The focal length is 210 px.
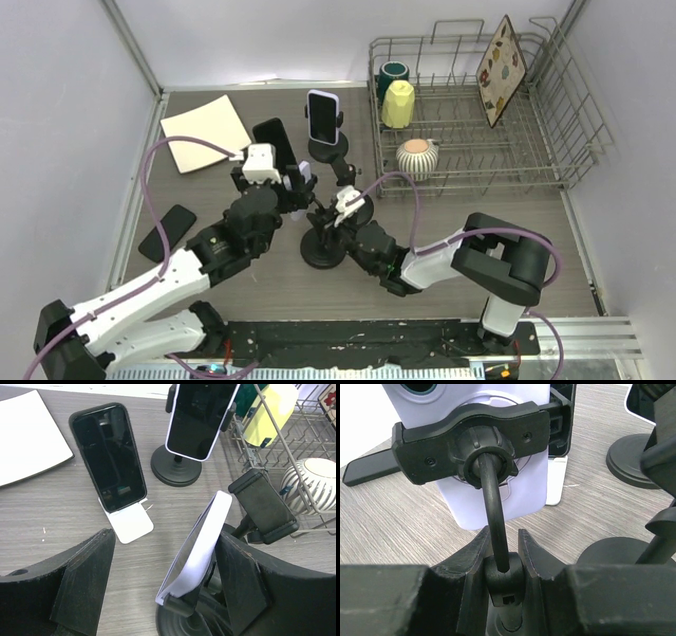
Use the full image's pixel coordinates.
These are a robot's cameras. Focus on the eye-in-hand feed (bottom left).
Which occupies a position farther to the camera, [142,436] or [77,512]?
[142,436]

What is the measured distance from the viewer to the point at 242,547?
107 mm

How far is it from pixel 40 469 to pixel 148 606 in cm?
31.1

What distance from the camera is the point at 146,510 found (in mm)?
398

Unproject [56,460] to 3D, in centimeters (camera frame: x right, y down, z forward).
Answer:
(-21.4, -9.7, 39.1)

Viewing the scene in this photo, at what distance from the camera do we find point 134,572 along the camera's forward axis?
34.4 centimetres

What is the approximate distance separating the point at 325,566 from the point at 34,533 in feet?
1.805

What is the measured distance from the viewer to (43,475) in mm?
394

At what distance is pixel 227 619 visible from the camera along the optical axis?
0.189 metres

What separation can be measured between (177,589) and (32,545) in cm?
29.9

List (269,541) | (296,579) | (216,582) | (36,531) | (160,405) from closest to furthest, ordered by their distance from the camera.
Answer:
(296,579), (216,582), (269,541), (36,531), (160,405)

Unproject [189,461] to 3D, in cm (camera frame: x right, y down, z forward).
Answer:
(4.6, -10.6, 44.5)

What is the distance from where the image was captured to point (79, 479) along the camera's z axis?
40.3cm

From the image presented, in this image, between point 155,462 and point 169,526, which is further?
point 155,462

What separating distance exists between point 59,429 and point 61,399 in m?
0.099

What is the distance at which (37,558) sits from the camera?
0.328m

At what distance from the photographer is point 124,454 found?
0.290 metres
